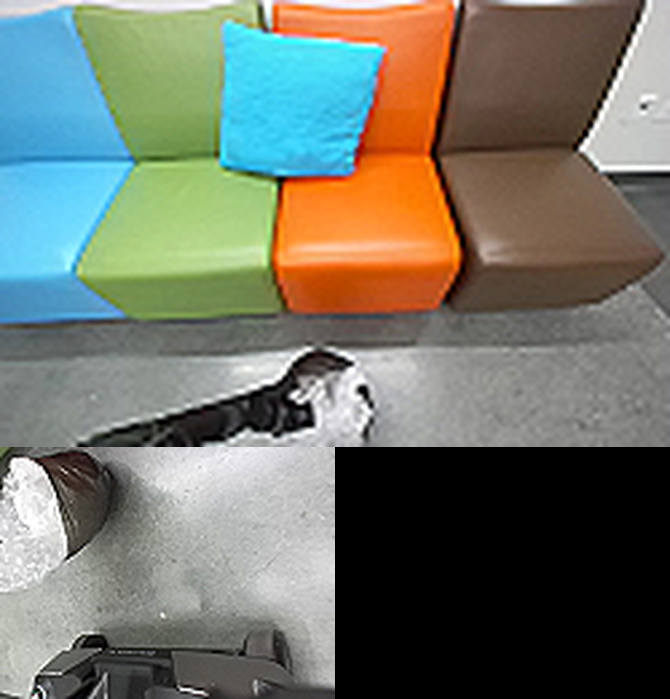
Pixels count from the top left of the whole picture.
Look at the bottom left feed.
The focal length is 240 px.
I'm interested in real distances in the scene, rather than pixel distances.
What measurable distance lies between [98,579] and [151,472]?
40.3cm

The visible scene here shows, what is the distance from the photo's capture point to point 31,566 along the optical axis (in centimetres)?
53.3

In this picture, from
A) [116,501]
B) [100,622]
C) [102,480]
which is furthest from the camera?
[100,622]

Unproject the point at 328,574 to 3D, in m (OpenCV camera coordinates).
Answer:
(0.334, 0.003, 0.537)

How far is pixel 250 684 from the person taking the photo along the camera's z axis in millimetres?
409

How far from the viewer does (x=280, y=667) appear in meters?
0.449

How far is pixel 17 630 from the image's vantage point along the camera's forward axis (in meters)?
1.183

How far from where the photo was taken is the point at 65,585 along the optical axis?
935 mm

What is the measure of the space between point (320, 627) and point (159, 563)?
41.7 centimetres

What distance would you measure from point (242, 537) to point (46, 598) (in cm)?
83.8

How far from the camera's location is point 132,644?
82.1 centimetres

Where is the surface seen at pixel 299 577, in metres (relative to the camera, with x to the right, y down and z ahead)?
(0.288, 0.009, 0.562)

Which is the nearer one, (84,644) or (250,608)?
(250,608)

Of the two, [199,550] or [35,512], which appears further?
[199,550]

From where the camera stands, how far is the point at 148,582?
746 mm

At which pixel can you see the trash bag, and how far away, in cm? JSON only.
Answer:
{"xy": [81, 510], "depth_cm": 56.7}

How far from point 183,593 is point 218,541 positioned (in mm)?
174

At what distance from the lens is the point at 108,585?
825 millimetres
